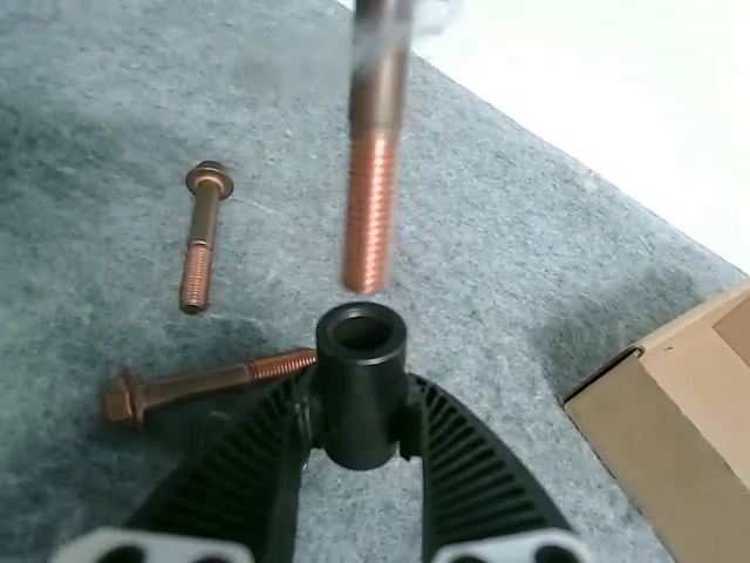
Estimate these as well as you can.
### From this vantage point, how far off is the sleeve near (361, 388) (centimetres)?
It's 10.5 centimetres away.

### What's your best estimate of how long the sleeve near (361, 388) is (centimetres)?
3.9 centimetres.

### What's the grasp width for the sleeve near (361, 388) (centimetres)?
About 2.1 centimetres.

